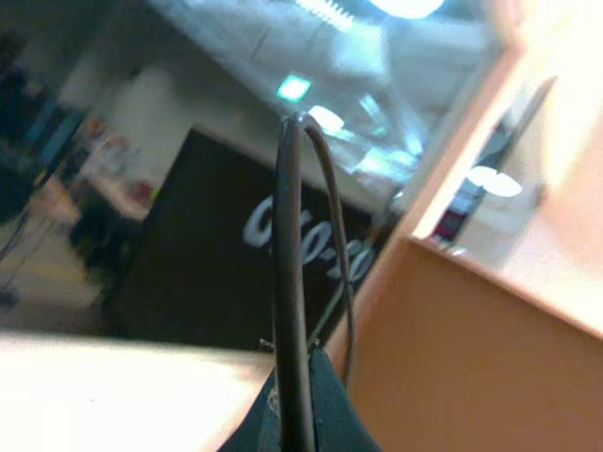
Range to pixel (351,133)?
Close to 764 mm.
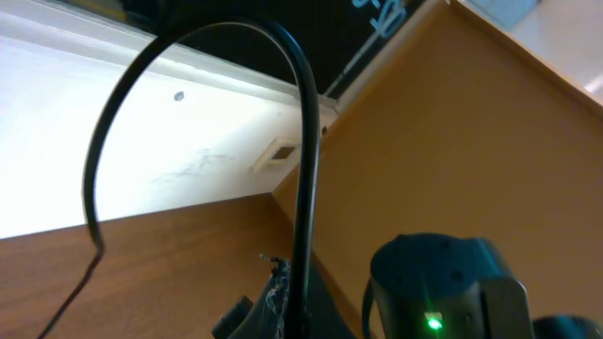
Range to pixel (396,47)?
Close to 856 mm.
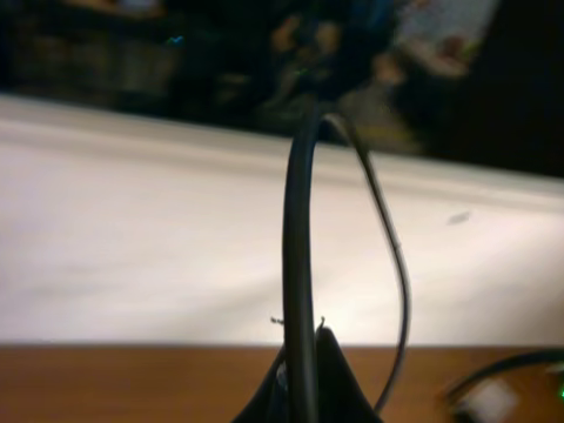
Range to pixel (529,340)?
Close to 795 mm.
